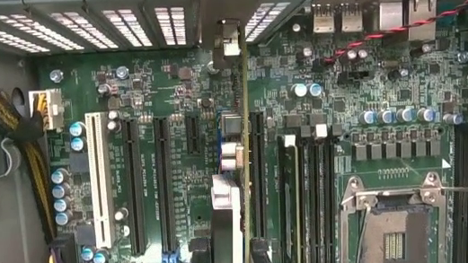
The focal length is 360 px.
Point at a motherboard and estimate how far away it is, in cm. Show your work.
Position in the image: (351, 135)
Edges: (48, 147), (454, 159)
Size in pixels = √((454 - 48)² + (159 - 147)²) = 406 px
True size ≈ 27.7 cm
Depth = focal length · true size / size in pixels = 360 · 27.7 / 406 = 24.6 cm
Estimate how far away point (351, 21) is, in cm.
21.6
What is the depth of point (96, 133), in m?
0.217
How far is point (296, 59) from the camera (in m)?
0.232
